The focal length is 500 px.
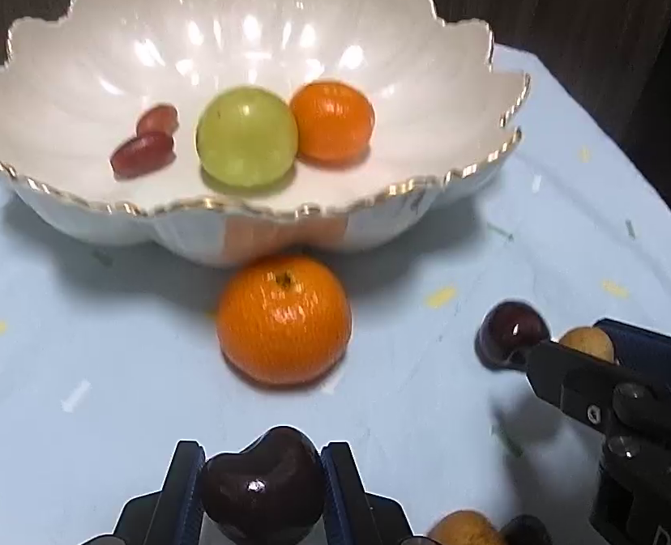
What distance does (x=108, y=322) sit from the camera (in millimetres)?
186

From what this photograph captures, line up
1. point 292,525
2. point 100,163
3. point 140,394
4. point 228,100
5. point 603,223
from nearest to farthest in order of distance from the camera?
point 292,525 → point 140,394 → point 228,100 → point 100,163 → point 603,223

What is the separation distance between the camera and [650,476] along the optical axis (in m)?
0.071

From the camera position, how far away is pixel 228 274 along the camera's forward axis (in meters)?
0.209

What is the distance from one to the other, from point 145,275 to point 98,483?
0.303ft

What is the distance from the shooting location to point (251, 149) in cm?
21.6

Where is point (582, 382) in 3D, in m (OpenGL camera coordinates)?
(0.069, -0.028, -0.124)

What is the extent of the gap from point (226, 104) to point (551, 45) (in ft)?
1.947

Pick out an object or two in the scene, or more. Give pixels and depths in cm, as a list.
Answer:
- large orange [284, 319]: 16.2 cm
- small orange [331, 120]: 23.7 cm
- scalloped white bowl [74, 104]: 25.7 cm
- green fruit [247, 146]: 21.6 cm

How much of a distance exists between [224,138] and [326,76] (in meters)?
0.139

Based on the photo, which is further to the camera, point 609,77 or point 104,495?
point 609,77

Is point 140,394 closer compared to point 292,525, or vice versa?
point 292,525

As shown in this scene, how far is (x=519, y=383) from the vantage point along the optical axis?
190 mm

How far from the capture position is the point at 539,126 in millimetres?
318

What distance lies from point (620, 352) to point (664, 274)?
13.6 centimetres

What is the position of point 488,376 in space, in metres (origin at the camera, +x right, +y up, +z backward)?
(0.062, -0.040, -0.191)

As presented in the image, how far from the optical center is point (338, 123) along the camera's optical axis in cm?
23.8

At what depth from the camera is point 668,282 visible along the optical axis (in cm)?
23.7
